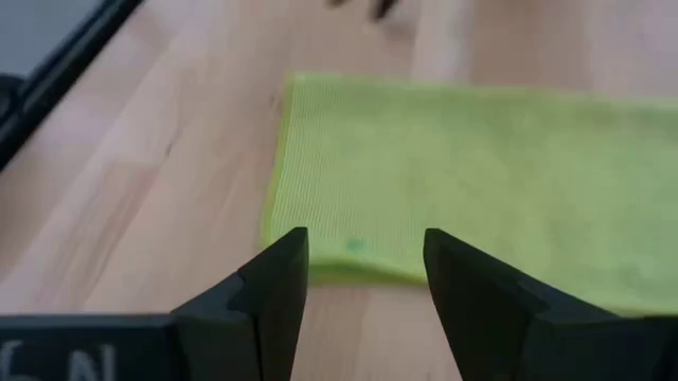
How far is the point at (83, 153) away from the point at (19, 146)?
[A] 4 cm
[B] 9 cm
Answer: A
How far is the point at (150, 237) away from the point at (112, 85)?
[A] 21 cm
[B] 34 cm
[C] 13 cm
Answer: C
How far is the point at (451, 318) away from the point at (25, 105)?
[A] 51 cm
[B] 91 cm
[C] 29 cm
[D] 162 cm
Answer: C
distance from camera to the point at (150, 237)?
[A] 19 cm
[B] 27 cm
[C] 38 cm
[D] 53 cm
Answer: A
